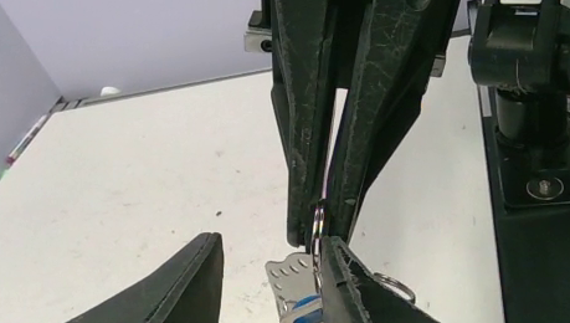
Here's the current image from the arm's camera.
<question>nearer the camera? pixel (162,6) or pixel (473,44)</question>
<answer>Pixel (473,44)</answer>
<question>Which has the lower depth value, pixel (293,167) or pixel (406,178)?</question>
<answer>Pixel (293,167)</answer>
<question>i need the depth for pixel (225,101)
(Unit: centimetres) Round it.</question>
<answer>79 cm</answer>
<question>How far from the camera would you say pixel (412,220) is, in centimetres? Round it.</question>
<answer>51 cm</answer>
